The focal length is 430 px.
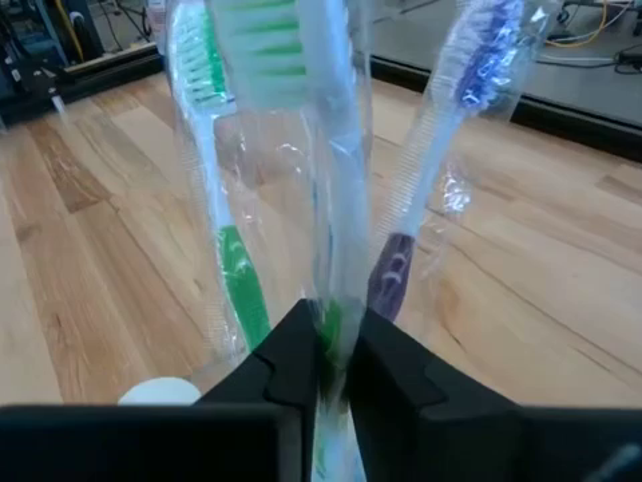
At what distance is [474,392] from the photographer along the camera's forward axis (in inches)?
2.50

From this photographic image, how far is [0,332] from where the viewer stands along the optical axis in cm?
25.6

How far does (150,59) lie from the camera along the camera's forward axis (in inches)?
24.39

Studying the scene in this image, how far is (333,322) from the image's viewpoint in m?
0.087

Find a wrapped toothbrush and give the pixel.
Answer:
(327, 289)

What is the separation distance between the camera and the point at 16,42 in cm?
51.9

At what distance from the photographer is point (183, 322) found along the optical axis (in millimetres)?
253

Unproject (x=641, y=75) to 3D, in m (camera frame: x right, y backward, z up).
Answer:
(1.753, -2.518, 0.908)

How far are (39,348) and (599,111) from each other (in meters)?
0.440

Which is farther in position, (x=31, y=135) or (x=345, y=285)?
(x=31, y=135)

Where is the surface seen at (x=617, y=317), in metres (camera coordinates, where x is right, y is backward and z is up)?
(0.151, -0.234, -0.040)

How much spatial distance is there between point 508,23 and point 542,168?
0.937ft

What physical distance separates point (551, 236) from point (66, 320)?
0.310 m

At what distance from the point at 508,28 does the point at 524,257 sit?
0.208 meters

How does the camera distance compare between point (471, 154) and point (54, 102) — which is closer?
point (471, 154)

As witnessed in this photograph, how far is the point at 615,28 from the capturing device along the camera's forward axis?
3068 mm

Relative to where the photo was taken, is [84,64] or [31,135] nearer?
[31,135]

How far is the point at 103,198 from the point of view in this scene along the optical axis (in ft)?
1.203
